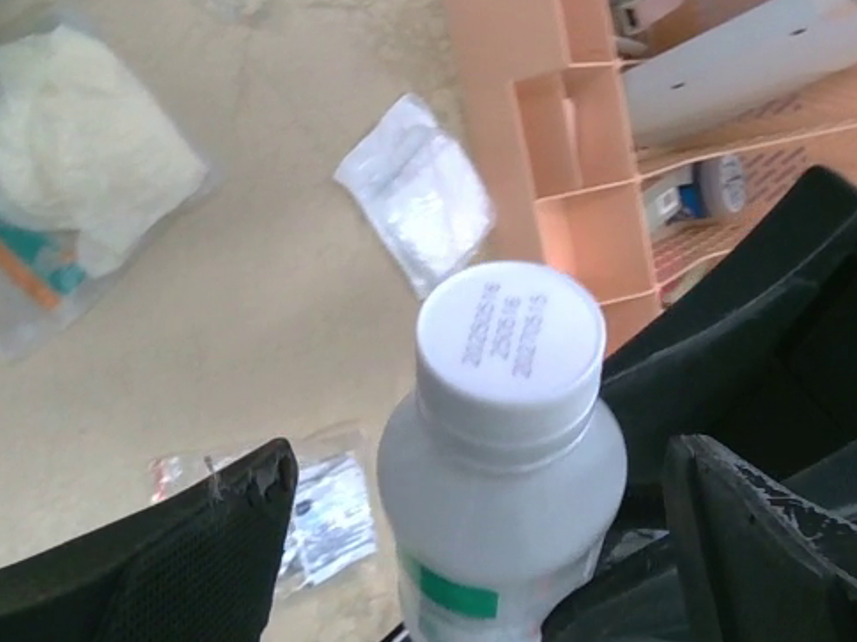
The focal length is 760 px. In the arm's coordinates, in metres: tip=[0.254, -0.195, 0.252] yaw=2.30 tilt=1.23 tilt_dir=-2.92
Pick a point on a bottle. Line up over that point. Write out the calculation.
Bottle: at (503, 448)
Where the gripper would land: (494, 452)
Gap right in the image: about -0.026 m
Gap up in the image: about 0.001 m
Image right, in the arm's axes = (cos(yaw), sin(yaw)) = (cos(2.30), sin(2.30)) = (-0.666, 0.746)
Image up, in the arm's axes = (-sin(yaw), cos(yaw)) = (-0.746, -0.666)
Move = gap right * image right + gap up * image up = -0.026 * (-0.666, 0.746) + 0.001 * (-0.746, -0.666) = (0.017, -0.020) m
Target = tip + move = (0.254, -0.195) + (0.017, -0.020) = (0.271, -0.215) m
Length of the move = sqrt(0.017^2 + (-0.020)^2) = 0.026 m
Lined up to begin with (within 0.02 m)? 0.026 >= 0.02, so no
